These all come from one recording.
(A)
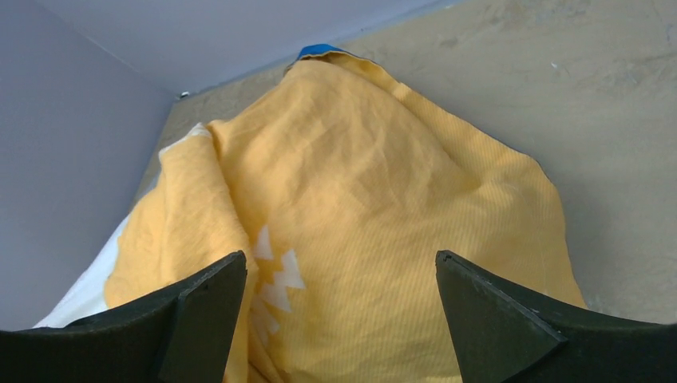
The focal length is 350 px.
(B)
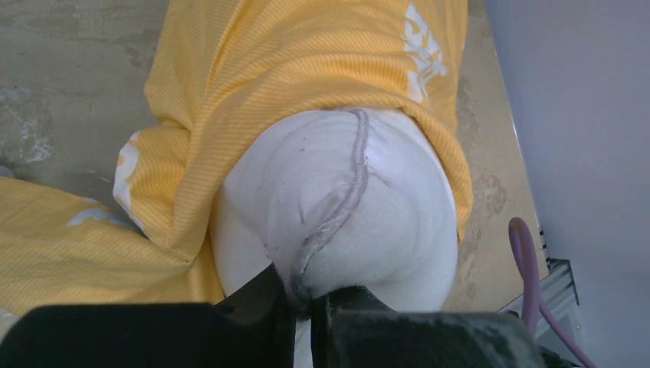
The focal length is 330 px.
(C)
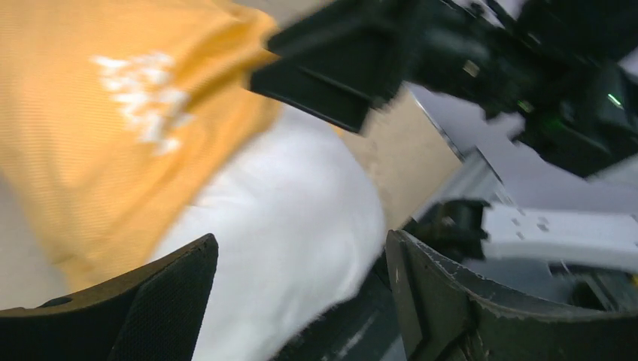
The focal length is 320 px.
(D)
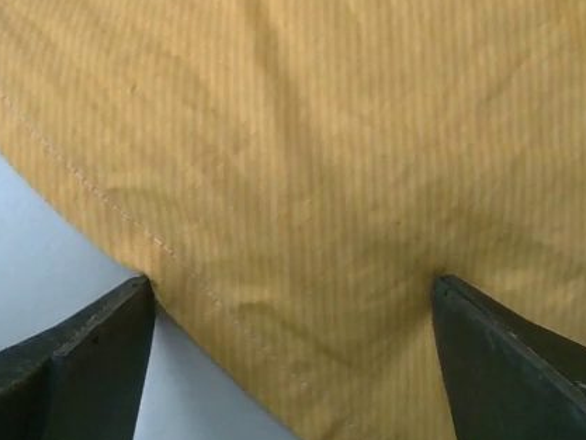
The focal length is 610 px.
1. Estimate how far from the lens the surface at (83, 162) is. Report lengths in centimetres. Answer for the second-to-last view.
23.2 cm.
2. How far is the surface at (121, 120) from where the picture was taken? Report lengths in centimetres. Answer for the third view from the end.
34.4 cm.
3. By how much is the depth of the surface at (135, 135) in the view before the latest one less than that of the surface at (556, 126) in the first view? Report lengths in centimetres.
8.7 cm.
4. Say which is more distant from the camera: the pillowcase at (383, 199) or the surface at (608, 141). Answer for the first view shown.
The surface at (608, 141).
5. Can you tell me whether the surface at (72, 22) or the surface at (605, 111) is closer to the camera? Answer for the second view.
The surface at (72, 22).
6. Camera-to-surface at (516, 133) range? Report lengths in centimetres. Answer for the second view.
65.1 cm.
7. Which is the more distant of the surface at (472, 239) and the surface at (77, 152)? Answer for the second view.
The surface at (472, 239).
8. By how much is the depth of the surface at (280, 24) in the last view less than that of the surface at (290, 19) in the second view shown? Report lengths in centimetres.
4.9 cm.
